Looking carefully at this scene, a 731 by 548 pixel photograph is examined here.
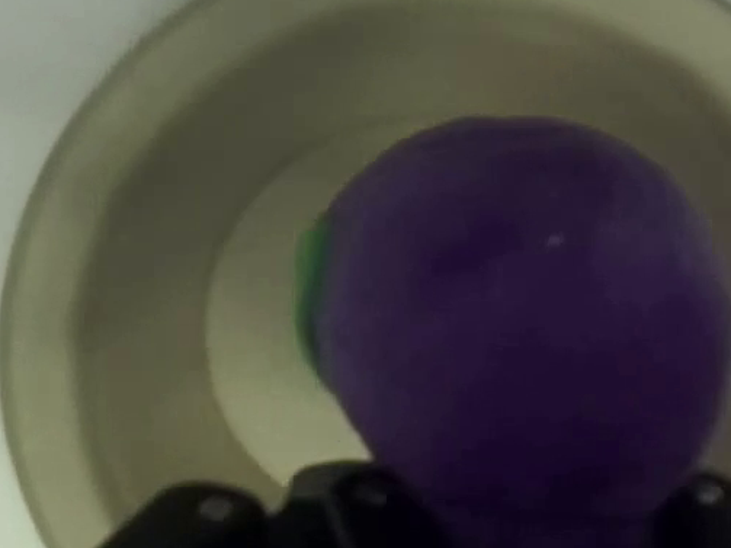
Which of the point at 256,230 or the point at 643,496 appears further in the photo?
the point at 256,230

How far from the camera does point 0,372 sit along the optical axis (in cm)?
18.5

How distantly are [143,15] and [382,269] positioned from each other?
99 millimetres

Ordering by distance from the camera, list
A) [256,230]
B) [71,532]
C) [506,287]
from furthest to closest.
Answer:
[256,230] > [71,532] > [506,287]

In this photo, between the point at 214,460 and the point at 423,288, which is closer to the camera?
the point at 423,288

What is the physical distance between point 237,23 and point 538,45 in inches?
2.09

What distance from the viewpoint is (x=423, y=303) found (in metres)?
0.128

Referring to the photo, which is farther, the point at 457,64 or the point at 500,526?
the point at 457,64

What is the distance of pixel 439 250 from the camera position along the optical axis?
0.129 m

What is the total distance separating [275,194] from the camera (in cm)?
21.4

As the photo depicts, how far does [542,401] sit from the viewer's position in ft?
0.412

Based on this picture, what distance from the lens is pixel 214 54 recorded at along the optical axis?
0.586 feet

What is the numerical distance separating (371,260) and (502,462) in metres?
0.030

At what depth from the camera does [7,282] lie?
0.183m

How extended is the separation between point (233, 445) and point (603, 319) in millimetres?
117

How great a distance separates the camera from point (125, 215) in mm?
187

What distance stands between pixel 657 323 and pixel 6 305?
0.370ft

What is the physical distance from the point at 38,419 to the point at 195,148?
5.6 centimetres

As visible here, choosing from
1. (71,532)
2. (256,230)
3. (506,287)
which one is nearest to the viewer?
(506,287)

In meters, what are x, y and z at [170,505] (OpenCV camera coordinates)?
(-0.022, 0.026, 0.119)

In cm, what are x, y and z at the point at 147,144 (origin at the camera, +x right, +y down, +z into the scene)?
(-3.8, -2.2, 18.2)

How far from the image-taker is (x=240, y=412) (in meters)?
0.223

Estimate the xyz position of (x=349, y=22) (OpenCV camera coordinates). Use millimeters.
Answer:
(-3, -42, 181)
